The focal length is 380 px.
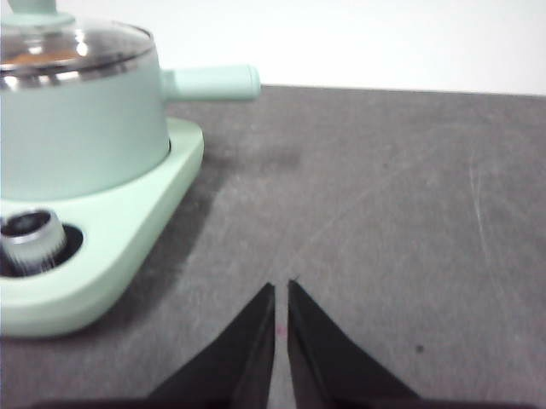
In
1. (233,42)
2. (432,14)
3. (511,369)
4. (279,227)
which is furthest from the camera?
(233,42)

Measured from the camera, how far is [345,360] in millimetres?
77

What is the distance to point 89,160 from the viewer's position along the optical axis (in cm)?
27.0

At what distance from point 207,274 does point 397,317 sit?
0.141 m

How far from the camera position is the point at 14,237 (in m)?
0.212

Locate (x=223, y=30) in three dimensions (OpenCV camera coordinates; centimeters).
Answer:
(-9.6, -29.8, 66.3)

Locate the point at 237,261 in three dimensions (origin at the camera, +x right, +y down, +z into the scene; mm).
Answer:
(-34, 47, 308)

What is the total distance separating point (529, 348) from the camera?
244mm

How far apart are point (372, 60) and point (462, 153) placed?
27.0 centimetres

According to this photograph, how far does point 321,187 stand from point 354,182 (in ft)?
0.124

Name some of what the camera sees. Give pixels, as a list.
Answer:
- lid (73,47)

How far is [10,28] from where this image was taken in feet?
0.855

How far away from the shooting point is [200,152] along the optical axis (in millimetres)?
372

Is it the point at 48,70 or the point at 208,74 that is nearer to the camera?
the point at 48,70

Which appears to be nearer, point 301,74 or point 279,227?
point 279,227

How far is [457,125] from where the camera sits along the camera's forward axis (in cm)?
55.0

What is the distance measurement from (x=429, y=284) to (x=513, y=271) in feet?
0.235

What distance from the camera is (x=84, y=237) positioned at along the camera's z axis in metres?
0.243
